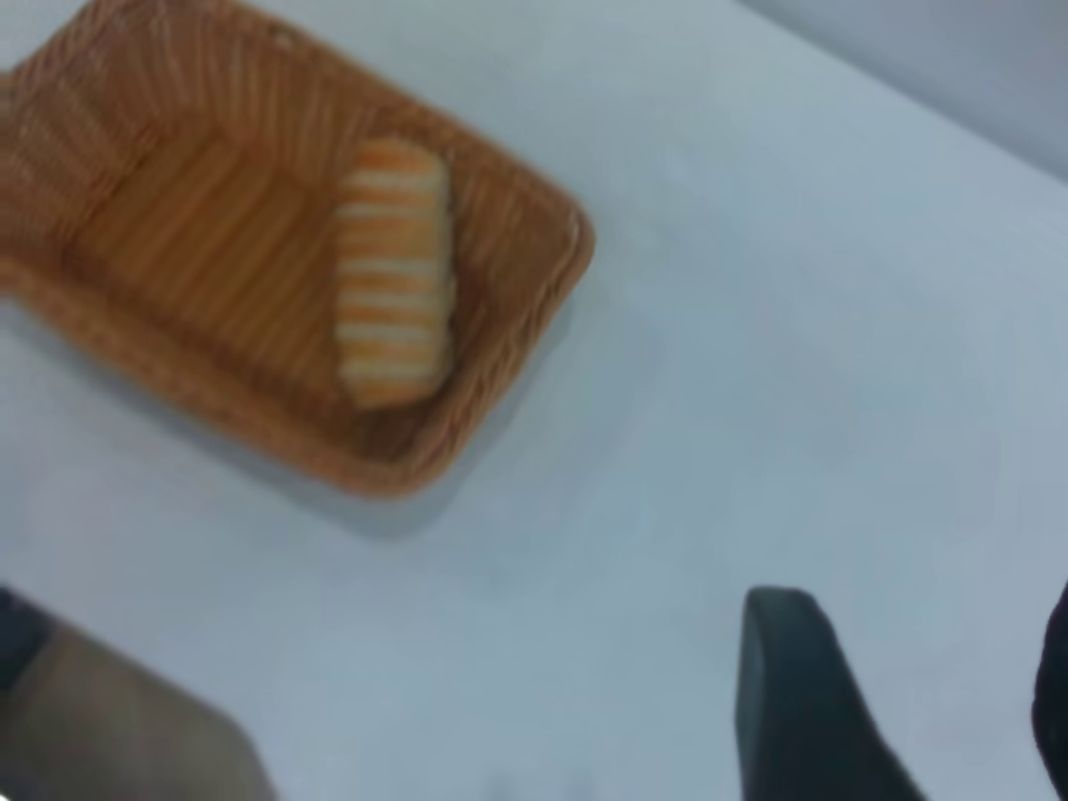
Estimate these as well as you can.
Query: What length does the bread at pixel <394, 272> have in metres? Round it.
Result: 0.14 m
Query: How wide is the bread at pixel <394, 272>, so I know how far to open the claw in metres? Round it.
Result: 0.06 m
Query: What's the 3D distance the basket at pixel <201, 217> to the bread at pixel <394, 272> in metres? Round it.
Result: 0.14 m
